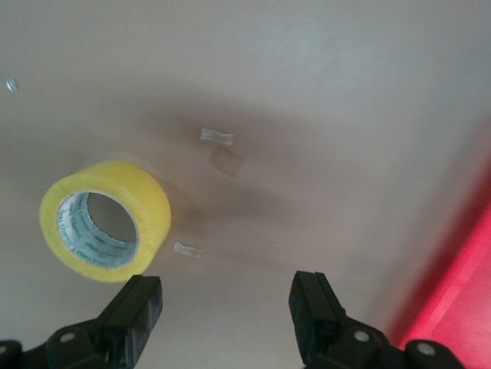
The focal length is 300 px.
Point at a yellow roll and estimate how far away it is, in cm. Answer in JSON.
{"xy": [96, 255], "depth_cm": 29.4}
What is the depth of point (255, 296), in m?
0.338
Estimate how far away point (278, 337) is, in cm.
35.6
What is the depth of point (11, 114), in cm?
28.5
